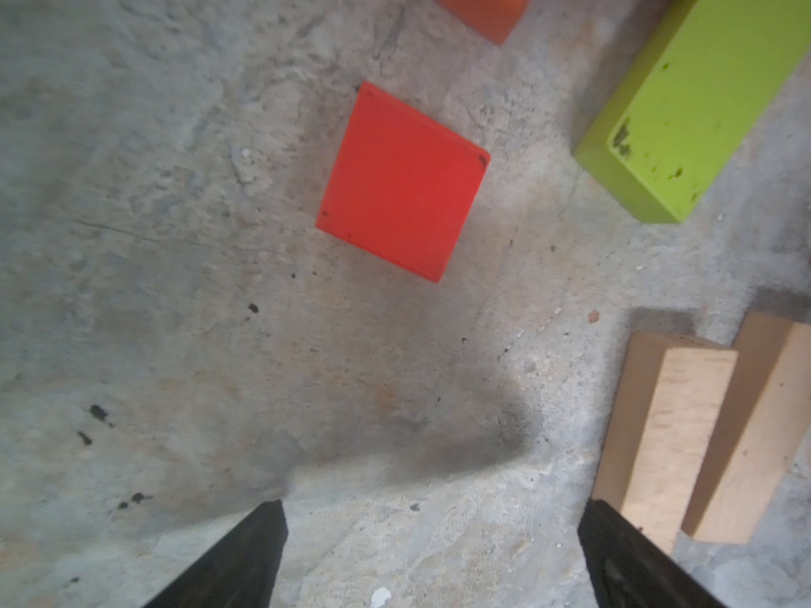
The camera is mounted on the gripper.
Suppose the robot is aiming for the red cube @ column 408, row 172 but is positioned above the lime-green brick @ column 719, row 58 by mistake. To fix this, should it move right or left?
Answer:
Left
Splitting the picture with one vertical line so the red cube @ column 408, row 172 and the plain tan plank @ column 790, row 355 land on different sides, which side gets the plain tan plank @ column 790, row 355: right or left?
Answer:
Right
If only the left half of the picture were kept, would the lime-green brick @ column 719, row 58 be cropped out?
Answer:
Yes
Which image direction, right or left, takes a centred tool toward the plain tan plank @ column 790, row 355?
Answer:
Right
